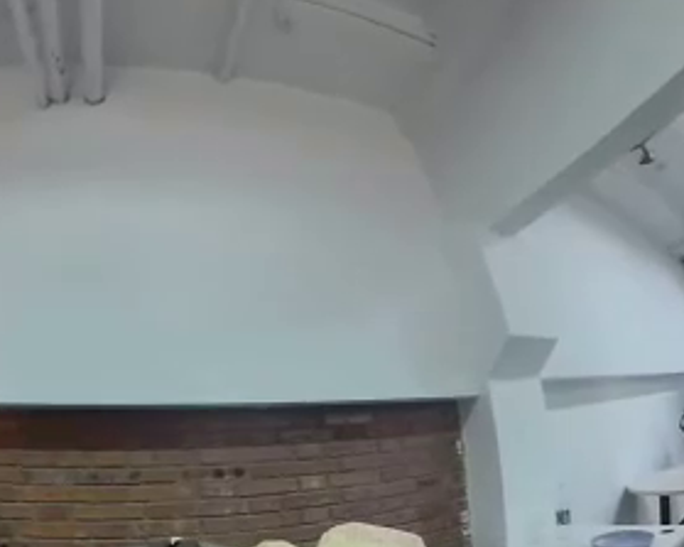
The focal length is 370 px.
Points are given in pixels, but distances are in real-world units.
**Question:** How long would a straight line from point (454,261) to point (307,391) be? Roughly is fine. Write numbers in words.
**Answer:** One hundred three centimetres.

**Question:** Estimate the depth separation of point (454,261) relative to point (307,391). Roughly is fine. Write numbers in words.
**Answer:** Sixty-six centimetres.

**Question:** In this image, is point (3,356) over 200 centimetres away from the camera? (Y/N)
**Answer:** N.

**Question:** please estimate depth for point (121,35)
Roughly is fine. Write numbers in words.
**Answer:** One hundred fifty-one centimetres.

